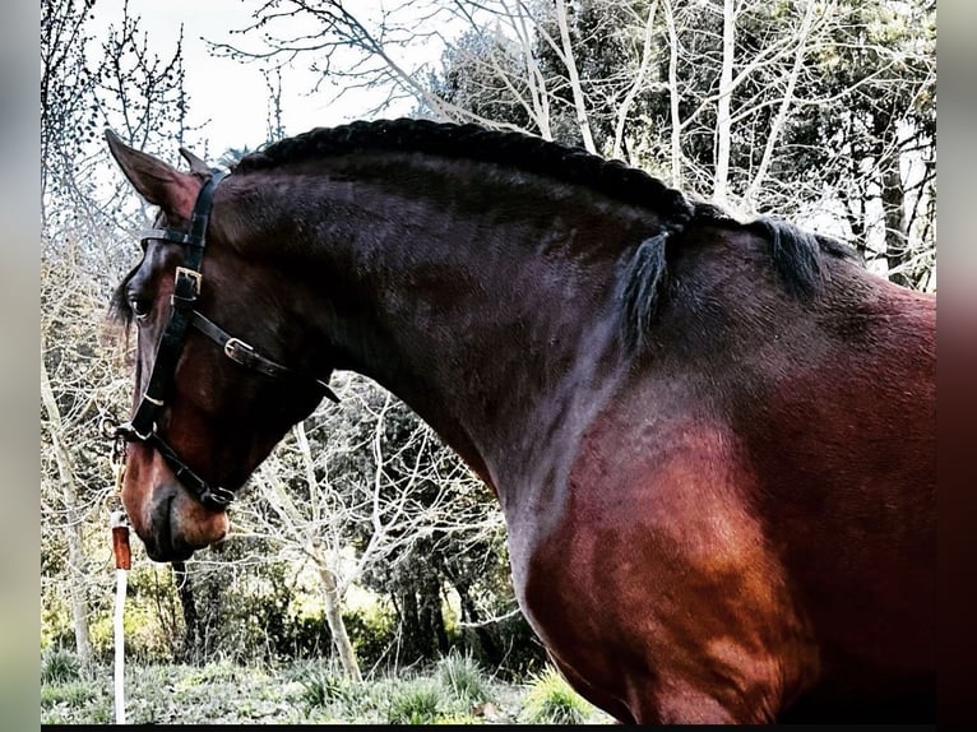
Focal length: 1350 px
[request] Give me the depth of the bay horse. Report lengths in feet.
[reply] It's 7.0 feet away.
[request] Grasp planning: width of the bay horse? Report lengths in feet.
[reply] 2.3 feet, roughly.
